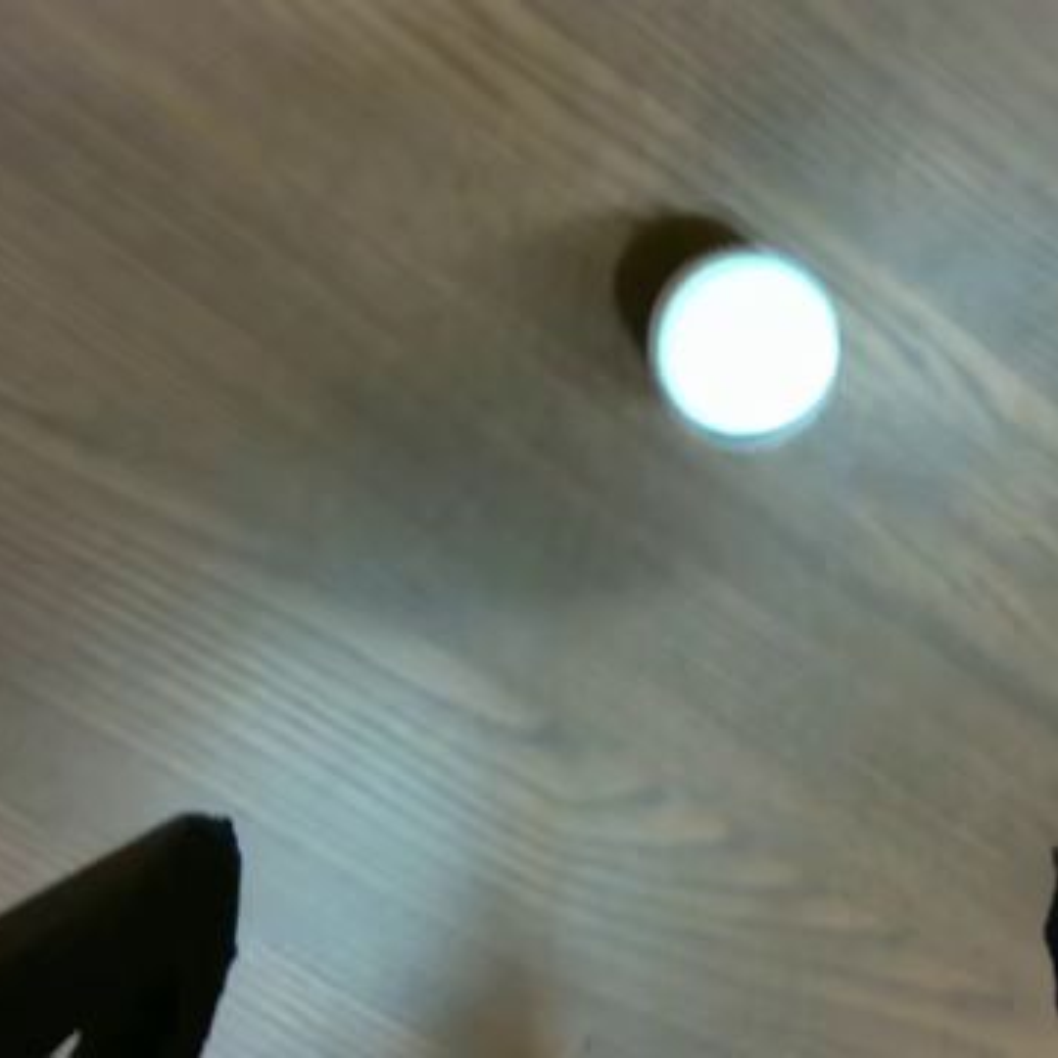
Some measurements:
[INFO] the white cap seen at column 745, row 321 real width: 3.1 cm
